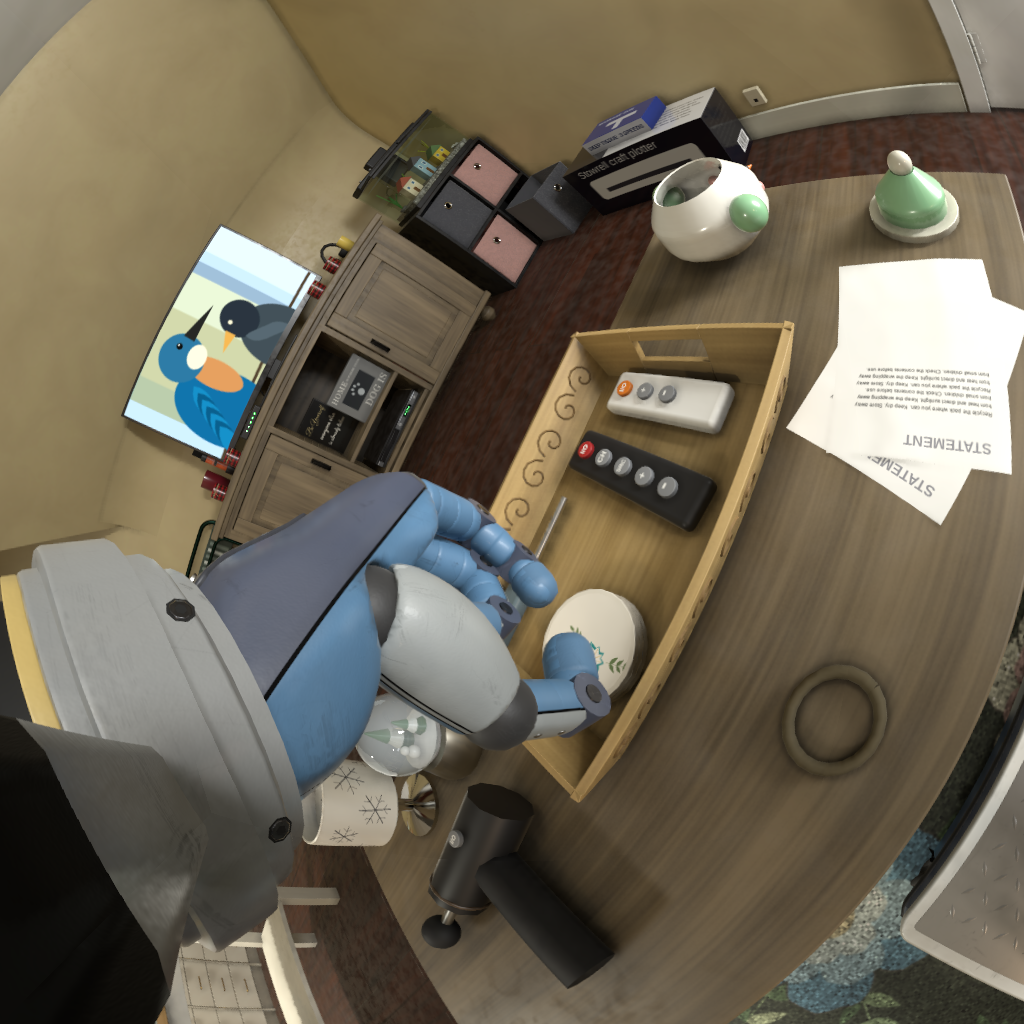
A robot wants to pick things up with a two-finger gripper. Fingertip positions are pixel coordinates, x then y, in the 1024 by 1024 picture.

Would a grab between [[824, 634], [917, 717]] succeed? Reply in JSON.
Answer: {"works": false, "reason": "slips"}

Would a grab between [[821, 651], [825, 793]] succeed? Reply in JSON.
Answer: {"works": true}

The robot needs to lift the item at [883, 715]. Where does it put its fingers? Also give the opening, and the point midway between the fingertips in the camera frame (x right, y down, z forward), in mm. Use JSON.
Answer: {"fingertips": [[815, 653], [849, 790]], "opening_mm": 90, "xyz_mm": [190, 123, 194]}

